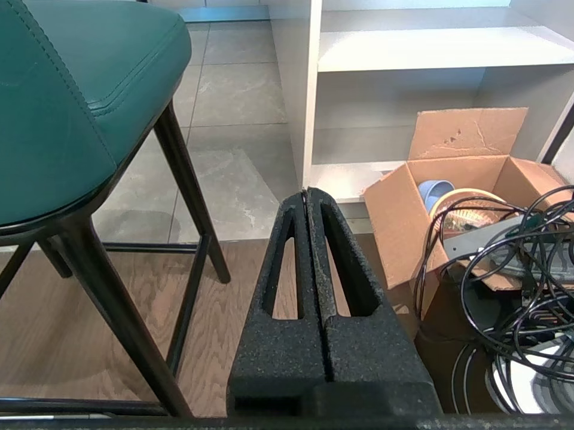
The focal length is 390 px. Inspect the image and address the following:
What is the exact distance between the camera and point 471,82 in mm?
1130

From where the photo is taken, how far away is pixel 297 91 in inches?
37.61

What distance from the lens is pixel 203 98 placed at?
5.173 ft

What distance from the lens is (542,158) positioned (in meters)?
0.913

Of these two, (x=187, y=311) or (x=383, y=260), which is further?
(x=383, y=260)

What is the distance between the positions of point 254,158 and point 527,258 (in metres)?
0.878

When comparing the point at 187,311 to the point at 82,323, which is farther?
the point at 82,323

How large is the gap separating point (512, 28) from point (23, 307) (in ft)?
4.164

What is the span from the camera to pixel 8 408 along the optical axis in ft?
1.929

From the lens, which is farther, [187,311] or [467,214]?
[467,214]

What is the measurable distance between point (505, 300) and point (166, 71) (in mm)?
566

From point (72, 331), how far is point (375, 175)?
0.809 metres

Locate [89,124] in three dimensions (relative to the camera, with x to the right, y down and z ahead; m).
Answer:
(-0.152, -0.070, 0.291)

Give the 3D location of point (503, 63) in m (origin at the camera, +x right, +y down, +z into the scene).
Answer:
(0.422, -0.298, 0.760)

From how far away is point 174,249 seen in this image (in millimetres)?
824

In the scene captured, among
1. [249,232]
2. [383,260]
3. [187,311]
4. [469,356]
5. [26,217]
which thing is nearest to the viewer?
[26,217]

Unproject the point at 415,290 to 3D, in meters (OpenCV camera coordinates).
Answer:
(0.233, 0.138, 0.708)

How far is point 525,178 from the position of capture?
2.762ft

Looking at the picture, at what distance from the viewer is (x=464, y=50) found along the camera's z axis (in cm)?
77.5

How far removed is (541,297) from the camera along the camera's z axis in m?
0.519

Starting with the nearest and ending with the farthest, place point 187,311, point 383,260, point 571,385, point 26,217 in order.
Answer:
1. point 26,217
2. point 571,385
3. point 187,311
4. point 383,260

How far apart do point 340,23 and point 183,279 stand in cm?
70.1

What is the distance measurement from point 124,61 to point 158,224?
71.1cm
